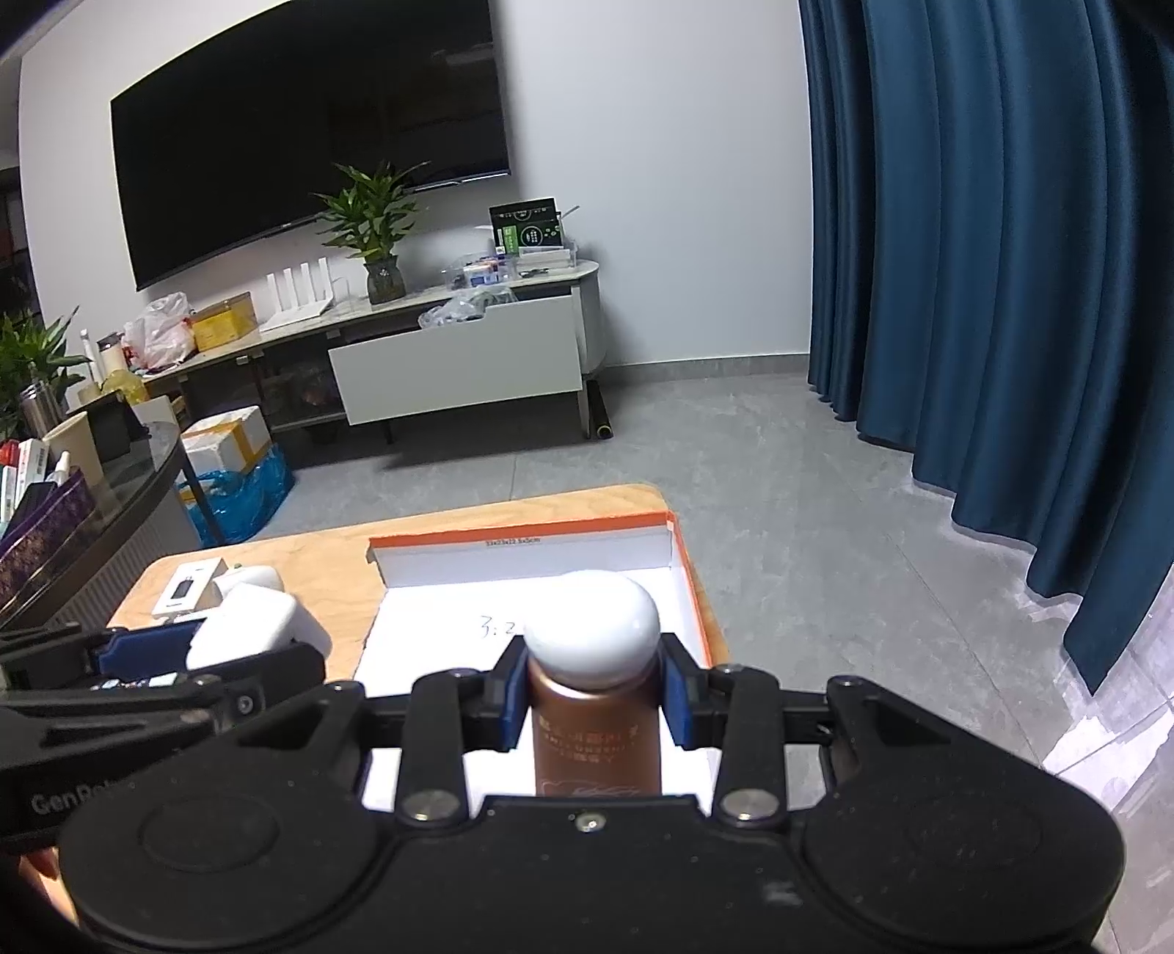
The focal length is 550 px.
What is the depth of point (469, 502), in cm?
126.9
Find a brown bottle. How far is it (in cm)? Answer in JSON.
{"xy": [596, 742], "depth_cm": 11.2}
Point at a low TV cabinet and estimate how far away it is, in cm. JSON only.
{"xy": [456, 360], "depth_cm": 122.1}
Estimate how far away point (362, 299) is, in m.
1.484
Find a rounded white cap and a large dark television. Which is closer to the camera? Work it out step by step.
Rounded white cap: pixel (593, 632), depth ≈ 10.6 cm
Large dark television: pixel (309, 125), depth ≈ 116.0 cm
Depths: 10.6 < 116.0
Closer to the camera: rounded white cap
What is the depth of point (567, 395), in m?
1.748
